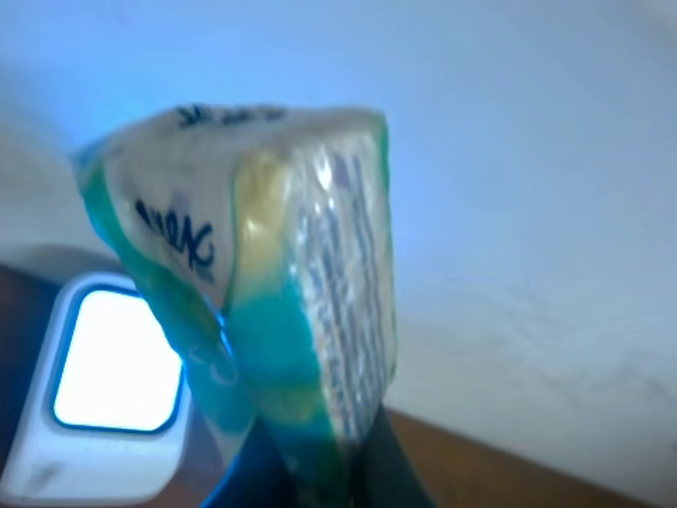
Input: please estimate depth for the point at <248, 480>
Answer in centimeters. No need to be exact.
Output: 6 centimeters
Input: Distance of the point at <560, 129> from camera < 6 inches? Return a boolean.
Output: false
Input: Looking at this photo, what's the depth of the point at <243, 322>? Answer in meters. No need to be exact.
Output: 0.06 meters
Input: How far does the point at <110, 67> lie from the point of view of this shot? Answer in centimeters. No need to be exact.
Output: 23 centimeters
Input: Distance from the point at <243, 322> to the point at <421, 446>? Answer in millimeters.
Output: 474 millimeters
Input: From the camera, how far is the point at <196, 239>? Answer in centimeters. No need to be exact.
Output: 6 centimeters
